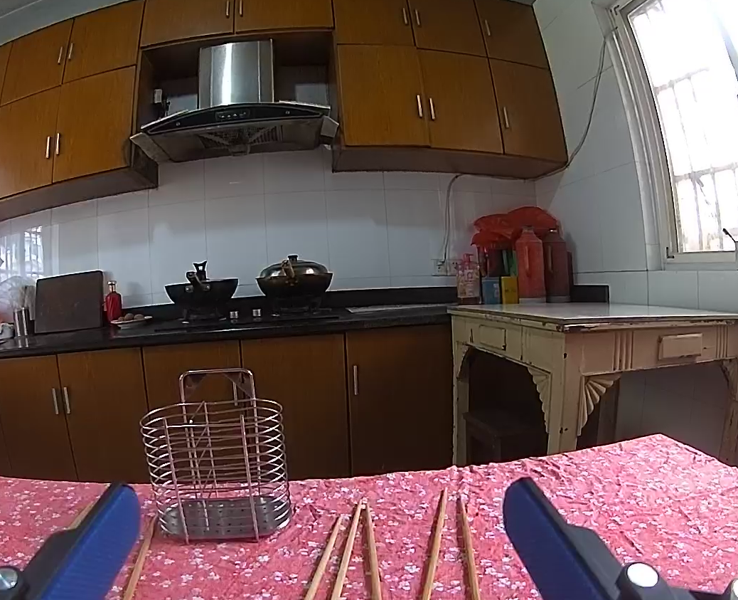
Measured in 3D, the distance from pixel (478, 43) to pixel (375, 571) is 7.2 ft.
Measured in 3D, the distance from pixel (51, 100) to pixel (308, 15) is 4.1 ft.
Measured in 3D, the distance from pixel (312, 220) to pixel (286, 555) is 6.0 ft.
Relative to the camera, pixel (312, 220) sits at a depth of 6.7 ft.
